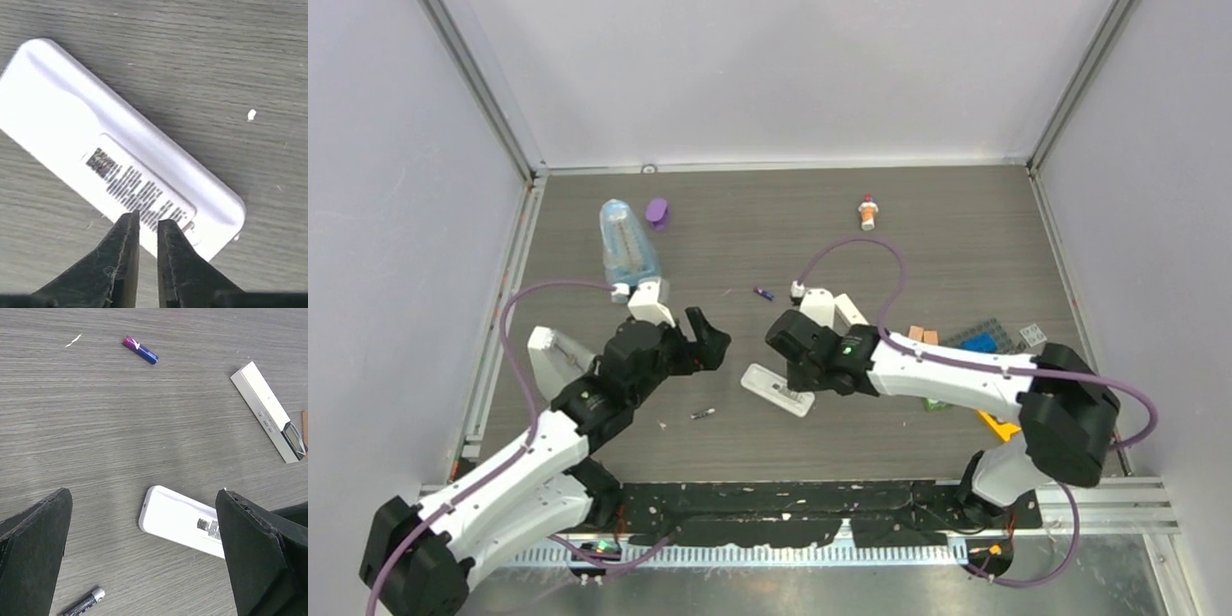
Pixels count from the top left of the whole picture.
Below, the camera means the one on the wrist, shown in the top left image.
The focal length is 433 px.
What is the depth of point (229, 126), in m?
0.203
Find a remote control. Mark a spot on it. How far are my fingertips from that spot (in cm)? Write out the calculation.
Where the fingertips would meet: pixel (145, 227), depth: about 14.9 cm
Remote control: pixel (64, 113), depth: about 19.5 cm
Forward = object depth - fingertip depth = 19.5 - 14.9 = 4.6 cm
Right of the fingertips: about -3.8 cm
Down from the fingertips: about -4.7 cm
Total distance = sqrt(forward^2 + right^2 + down^2) = sqrt(4.6^2 + (-3.8)^2 + (-4.7)^2) = 7.6 cm
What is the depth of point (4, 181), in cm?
23.5
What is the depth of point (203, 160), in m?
0.210
